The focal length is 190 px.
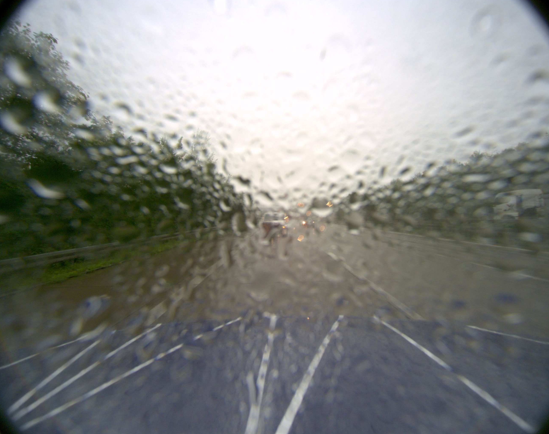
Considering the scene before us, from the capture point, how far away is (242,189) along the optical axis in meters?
43.2

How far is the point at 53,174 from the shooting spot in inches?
430

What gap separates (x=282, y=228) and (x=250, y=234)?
4.66 m

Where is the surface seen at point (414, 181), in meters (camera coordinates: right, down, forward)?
(38.02, -9.68, 52.46)

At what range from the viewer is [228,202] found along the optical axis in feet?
123

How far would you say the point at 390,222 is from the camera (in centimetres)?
1868

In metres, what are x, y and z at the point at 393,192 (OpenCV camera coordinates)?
(37.13, -7.61, 60.15)

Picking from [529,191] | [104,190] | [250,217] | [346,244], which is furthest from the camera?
[250,217]

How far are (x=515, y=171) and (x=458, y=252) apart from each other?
4304 cm

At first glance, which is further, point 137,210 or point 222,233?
point 222,233

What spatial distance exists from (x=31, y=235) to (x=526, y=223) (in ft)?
68.5

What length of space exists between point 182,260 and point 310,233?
37.2 feet

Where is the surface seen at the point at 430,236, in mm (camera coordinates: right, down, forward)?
(10731, 1320, 13212)

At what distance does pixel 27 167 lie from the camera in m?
9.17

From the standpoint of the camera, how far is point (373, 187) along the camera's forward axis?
75030 mm

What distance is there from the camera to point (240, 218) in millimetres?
52190

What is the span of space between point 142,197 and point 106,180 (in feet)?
7.50

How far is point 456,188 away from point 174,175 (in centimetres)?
5251

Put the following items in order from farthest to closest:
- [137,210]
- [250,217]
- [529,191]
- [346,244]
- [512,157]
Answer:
[250,217] → [512,157] → [529,191] → [137,210] → [346,244]

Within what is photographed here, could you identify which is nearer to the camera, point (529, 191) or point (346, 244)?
point (346, 244)

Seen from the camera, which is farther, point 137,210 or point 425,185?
point 425,185

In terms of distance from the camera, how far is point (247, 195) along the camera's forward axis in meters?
51.8

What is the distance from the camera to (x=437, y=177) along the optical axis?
47.7m
